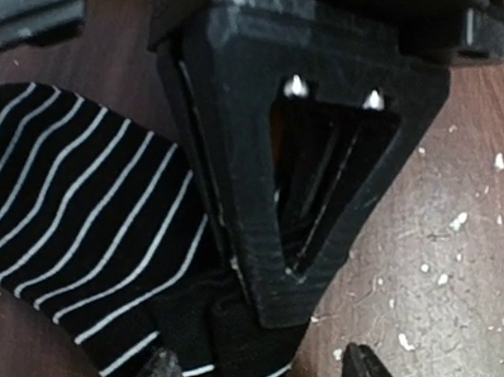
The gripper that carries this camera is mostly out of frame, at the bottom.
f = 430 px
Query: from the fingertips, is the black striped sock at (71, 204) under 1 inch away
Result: No.
